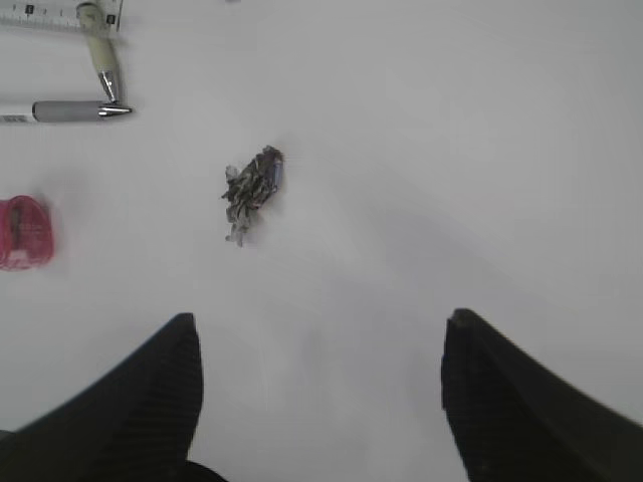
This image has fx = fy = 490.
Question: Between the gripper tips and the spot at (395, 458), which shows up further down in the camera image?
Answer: The spot at (395, 458)

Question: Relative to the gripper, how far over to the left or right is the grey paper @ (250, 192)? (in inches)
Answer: 1.3 in to the left

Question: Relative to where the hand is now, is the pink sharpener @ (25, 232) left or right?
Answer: Left

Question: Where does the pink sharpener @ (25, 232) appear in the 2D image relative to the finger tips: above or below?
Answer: Above

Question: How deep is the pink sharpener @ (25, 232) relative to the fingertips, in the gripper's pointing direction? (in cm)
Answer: 15.2 cm

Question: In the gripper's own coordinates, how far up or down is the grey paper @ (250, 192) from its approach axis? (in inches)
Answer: 0.8 in down

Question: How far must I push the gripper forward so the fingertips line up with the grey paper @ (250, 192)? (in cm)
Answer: 14.8 cm

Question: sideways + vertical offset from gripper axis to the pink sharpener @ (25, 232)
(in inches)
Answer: 6.3 in to the left, then 1.8 in down

